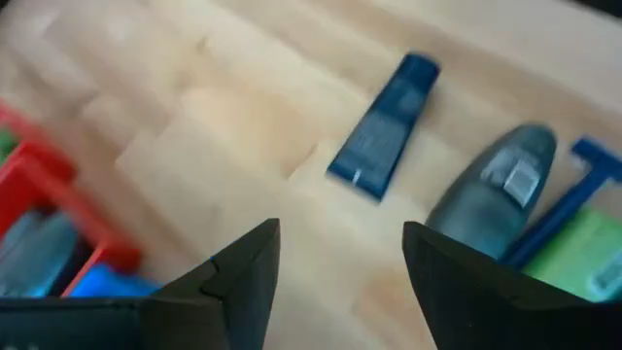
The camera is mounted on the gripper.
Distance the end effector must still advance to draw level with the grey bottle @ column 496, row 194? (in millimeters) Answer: The grey bottle @ column 496, row 194: 79 mm.
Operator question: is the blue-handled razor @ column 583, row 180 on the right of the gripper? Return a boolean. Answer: true
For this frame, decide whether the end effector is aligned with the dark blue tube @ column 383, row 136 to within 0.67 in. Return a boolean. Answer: false
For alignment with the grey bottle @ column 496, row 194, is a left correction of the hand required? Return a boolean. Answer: false
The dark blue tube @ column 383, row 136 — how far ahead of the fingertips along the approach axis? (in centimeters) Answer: Still 12.7 cm.
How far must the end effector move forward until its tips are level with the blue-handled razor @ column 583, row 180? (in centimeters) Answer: Roughly 9.8 cm ahead of the tips.
